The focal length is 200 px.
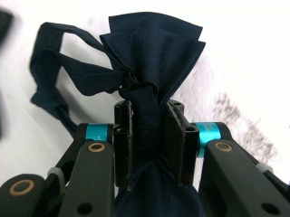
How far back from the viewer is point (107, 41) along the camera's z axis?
0.340 feet

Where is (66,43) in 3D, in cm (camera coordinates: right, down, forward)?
(-5.7, -4.7, 13.9)

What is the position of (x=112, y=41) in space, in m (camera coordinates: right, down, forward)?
(-0.017, -0.036, 0.104)

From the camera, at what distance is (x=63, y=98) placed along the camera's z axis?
0.417 ft

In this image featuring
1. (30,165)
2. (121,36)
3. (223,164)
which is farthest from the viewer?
(30,165)

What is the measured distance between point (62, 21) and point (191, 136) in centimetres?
12.6

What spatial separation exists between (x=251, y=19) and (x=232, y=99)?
59 millimetres

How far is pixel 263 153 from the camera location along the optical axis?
134 millimetres

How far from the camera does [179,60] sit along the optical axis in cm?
10.8

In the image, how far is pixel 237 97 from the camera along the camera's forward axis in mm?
137

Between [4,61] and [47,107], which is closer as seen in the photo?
[47,107]

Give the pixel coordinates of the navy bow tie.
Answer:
(152,49)

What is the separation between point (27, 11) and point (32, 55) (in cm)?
6.1

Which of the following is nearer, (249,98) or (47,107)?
(47,107)

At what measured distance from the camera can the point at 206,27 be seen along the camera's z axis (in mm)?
142

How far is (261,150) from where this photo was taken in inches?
5.28

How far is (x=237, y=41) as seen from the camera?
14.1 centimetres
